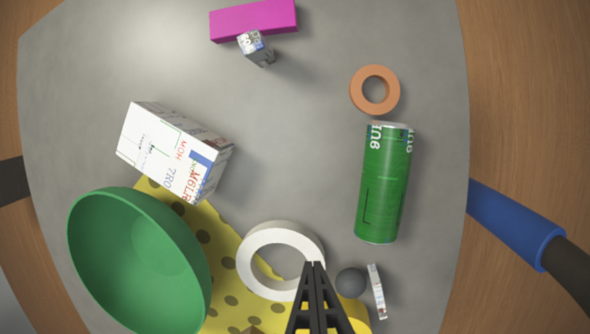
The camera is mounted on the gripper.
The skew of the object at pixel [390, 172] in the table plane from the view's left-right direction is 86°.
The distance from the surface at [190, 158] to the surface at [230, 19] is 16 cm.
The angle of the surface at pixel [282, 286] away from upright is 0°.
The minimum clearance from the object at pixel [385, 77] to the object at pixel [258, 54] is 9 cm.
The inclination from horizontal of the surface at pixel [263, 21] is 0°.
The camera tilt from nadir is 13°.
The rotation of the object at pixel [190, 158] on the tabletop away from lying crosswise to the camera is 28°.
